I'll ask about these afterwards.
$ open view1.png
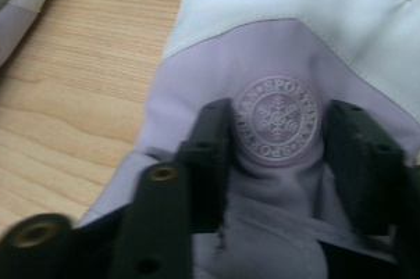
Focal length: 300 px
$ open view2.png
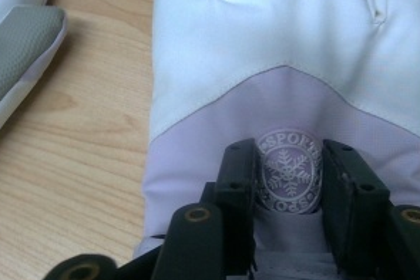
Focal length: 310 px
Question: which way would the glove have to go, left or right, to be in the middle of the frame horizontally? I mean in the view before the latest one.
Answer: left

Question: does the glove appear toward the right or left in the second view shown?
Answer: left

